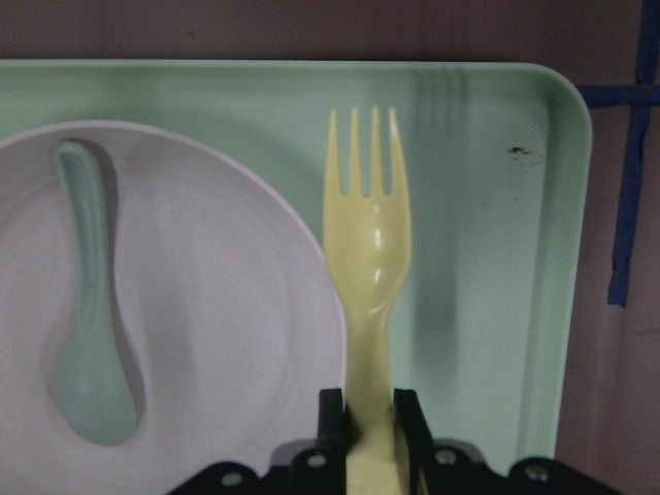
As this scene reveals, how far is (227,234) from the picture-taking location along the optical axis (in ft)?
0.737

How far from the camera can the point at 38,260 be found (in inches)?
8.81

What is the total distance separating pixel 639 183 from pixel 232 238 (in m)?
0.202

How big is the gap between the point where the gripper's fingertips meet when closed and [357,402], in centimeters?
1.4

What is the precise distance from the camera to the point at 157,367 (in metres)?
0.238

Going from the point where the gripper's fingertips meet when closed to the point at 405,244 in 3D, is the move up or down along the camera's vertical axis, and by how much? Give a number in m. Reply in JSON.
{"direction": "up", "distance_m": 0.060}

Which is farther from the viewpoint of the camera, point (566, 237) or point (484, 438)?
point (484, 438)

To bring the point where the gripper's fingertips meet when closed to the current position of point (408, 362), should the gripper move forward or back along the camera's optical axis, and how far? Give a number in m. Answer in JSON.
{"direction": "forward", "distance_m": 0.086}

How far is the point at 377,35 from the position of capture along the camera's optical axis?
0.215 metres

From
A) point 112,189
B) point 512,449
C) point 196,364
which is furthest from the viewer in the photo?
point 512,449

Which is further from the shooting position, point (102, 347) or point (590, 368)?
point (590, 368)

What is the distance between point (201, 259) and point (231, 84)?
82mm

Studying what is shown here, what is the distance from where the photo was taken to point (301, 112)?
21.9cm

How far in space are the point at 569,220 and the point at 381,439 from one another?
148 mm

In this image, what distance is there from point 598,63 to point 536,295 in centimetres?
11.5

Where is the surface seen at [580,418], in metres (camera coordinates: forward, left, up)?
(0.260, -0.133, -0.095)

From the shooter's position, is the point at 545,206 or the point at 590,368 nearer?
the point at 545,206

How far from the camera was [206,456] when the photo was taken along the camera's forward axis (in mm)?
249

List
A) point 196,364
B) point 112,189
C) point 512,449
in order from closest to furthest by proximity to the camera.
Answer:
point 112,189 → point 196,364 → point 512,449

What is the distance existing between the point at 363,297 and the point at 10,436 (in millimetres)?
207

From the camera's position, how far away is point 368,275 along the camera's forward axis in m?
0.156

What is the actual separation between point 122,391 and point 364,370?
14.9 centimetres

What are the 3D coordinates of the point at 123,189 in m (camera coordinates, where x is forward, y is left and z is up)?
(0.218, 0.098, 0.025)

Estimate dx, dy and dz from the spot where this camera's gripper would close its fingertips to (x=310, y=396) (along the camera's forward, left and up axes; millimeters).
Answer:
(86, 24, -18)

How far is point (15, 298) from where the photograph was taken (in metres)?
0.227

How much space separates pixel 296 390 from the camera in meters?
0.244

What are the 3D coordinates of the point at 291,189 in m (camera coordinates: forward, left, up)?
(0.225, 0.021, 0.026)
